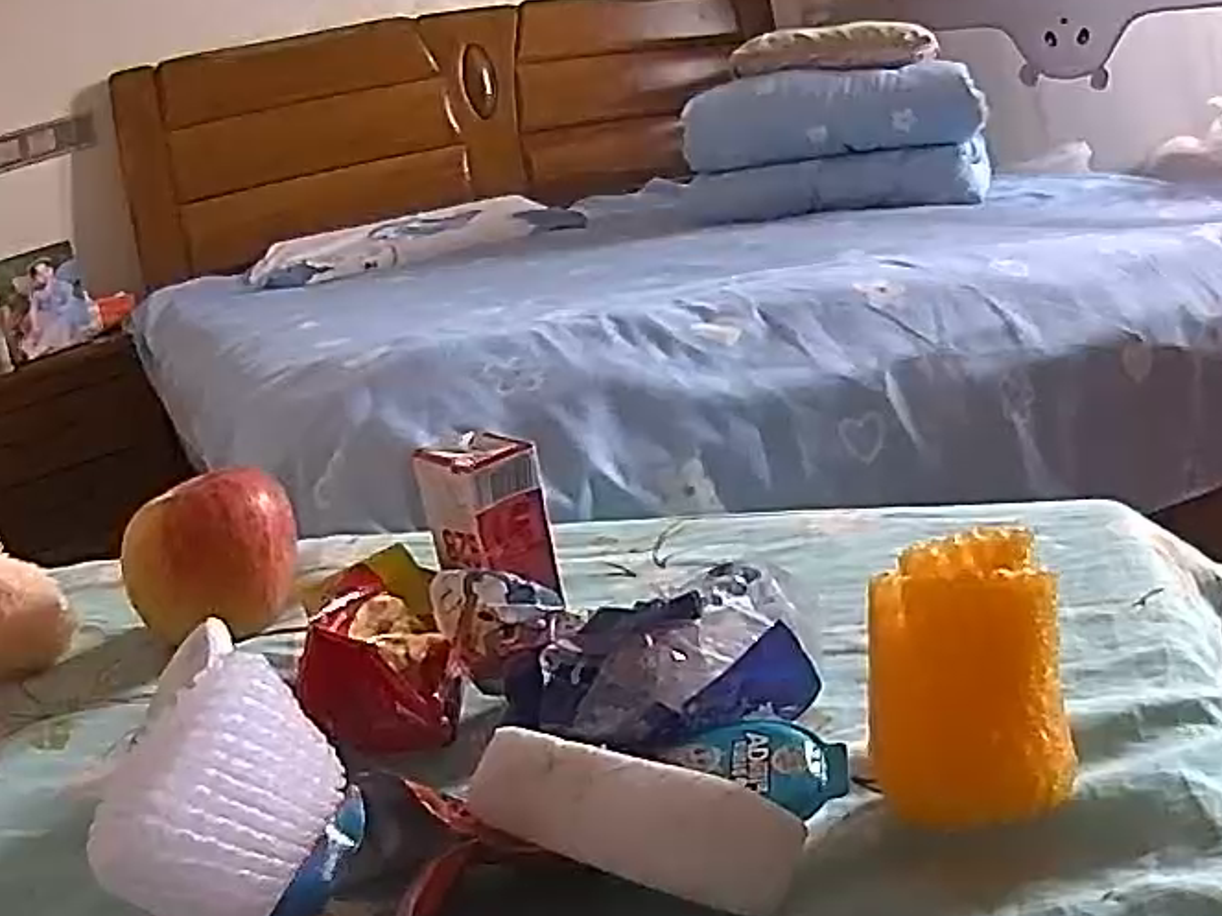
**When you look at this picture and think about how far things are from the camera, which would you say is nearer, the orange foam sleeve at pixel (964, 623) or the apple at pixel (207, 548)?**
orange foam sleeve

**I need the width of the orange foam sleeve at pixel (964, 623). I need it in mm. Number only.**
48

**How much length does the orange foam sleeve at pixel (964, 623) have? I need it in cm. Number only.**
7.4

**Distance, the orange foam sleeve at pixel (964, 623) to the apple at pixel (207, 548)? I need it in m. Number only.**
0.356

